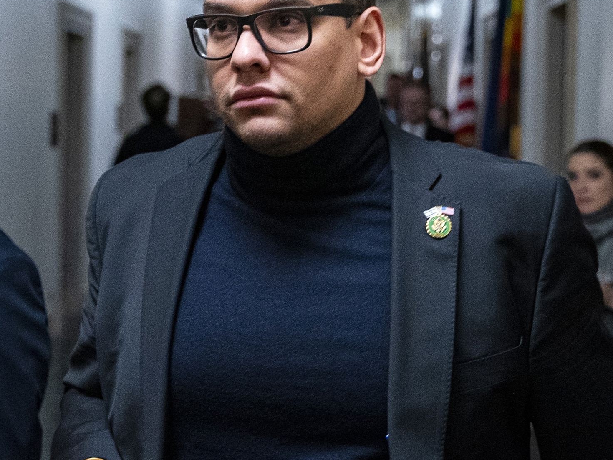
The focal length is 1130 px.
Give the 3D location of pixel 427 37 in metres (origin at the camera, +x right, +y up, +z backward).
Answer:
(1.66, 2.64, -15.62)

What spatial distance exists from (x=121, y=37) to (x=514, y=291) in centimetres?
1061

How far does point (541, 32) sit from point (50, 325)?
13.1 ft

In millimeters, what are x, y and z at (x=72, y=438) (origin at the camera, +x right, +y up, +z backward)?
(-332, -296, -1599)

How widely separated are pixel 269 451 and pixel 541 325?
0.40 meters

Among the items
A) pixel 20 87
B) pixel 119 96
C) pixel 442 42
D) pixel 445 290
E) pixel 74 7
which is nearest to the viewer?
pixel 445 290

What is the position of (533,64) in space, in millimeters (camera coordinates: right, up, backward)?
(1485, 1087, -7559)

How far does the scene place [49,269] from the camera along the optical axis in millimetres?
8575

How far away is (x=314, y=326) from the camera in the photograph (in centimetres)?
155

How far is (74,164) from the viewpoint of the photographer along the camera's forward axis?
987 cm

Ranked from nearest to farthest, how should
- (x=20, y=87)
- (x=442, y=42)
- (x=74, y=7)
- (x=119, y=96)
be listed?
(x=20, y=87) → (x=74, y=7) → (x=119, y=96) → (x=442, y=42)

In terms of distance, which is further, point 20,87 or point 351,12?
point 20,87

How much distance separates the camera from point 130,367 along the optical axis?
1569 mm

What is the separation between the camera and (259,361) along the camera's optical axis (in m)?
1.54

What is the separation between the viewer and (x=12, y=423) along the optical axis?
1967mm

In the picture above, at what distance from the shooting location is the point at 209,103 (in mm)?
9374

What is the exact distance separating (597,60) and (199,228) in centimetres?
463

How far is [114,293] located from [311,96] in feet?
1.34

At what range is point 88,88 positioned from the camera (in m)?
9.99

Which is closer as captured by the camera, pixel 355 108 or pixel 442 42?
pixel 355 108

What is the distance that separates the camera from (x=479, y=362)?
1.51m

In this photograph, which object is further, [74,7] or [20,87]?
[74,7]

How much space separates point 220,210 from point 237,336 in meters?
0.21
